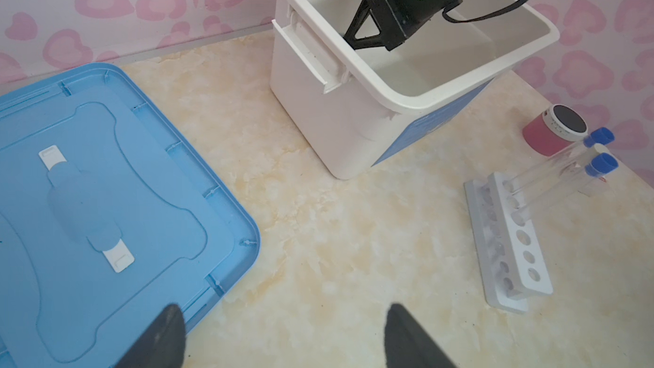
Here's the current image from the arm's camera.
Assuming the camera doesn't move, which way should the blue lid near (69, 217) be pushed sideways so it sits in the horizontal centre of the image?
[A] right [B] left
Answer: A
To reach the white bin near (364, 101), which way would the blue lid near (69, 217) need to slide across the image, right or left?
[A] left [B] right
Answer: B
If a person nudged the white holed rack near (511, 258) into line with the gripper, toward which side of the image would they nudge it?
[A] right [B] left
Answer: B
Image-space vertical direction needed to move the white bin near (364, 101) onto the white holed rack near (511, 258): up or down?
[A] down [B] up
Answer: A
